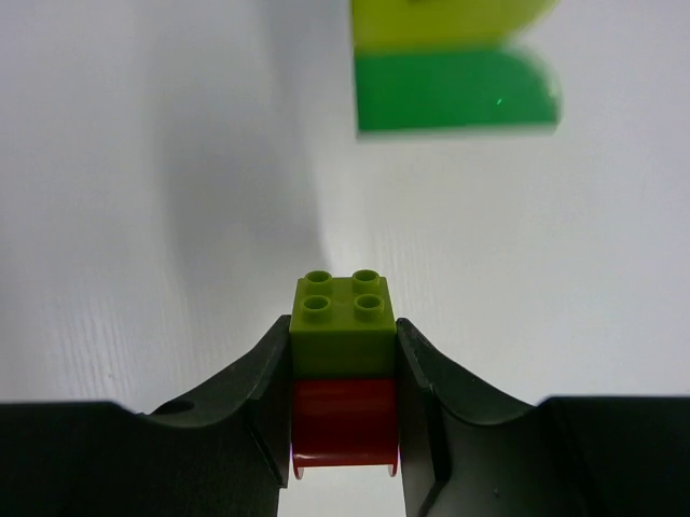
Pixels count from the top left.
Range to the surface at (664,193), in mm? 329
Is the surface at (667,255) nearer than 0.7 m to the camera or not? yes
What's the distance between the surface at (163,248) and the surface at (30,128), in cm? 9.9
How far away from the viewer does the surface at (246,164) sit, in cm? 26.7
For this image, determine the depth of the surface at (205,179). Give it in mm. 262
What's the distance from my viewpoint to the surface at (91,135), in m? 0.248
